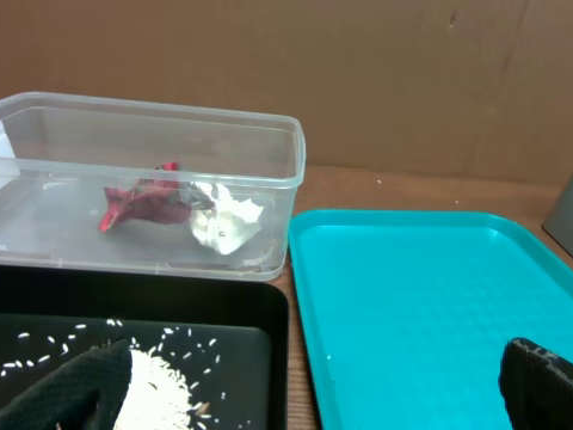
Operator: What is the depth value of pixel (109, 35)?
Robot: 52.4 centimeters
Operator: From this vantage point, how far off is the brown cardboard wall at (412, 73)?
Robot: 54.1 centimeters
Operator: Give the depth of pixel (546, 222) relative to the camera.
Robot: 50.2 centimeters
